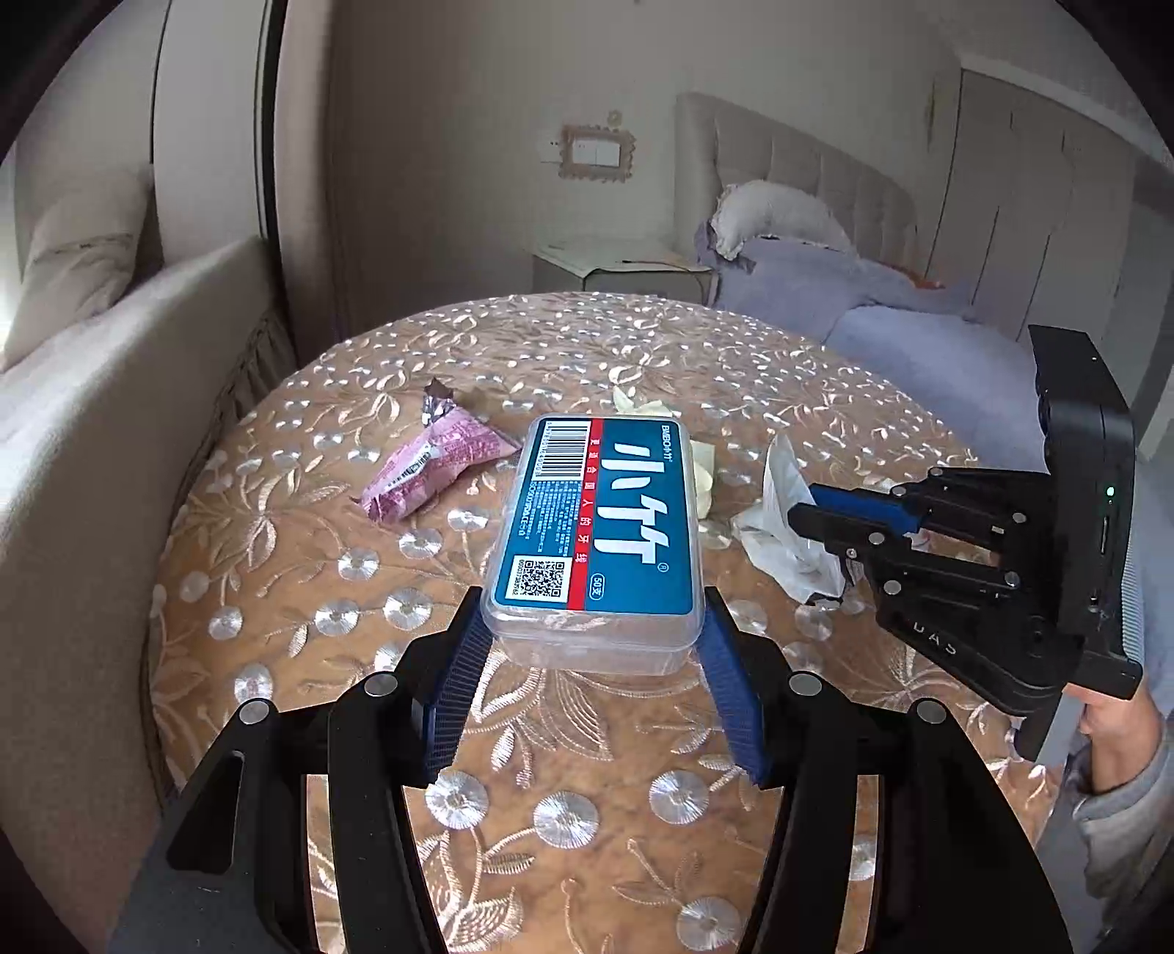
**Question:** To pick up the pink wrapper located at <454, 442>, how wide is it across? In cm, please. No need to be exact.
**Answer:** about 4cm

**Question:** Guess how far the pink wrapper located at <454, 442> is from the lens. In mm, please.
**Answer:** about 261mm

